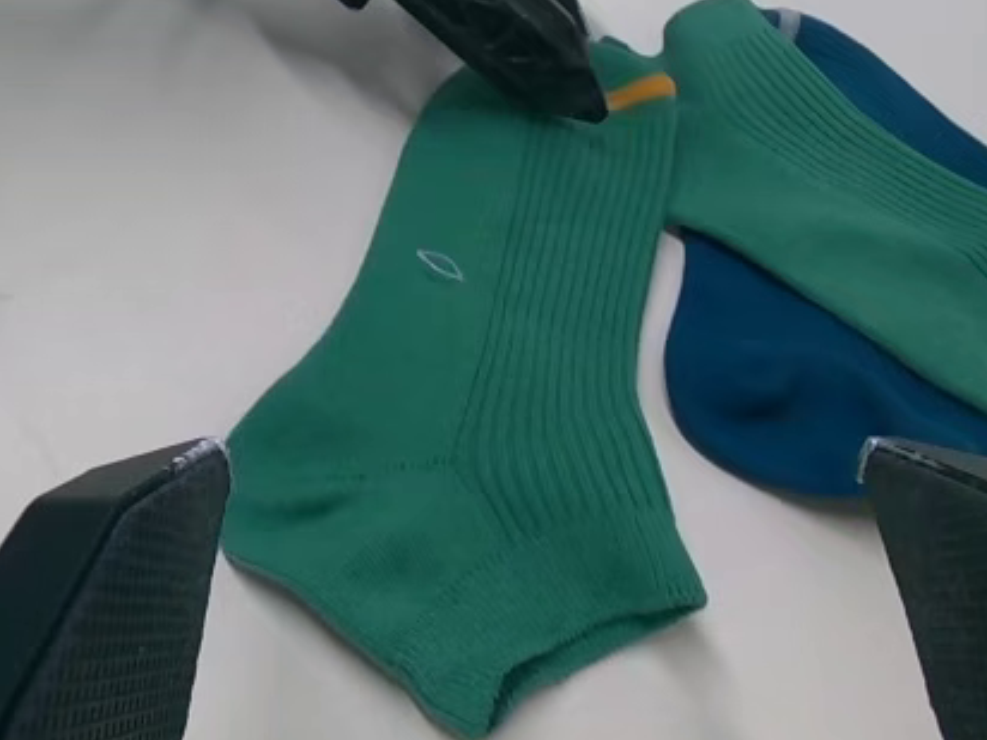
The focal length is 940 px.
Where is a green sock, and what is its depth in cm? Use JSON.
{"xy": [451, 487], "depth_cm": 20.8}
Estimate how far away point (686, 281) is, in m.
0.268
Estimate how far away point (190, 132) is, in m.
0.272
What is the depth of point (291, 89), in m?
0.293
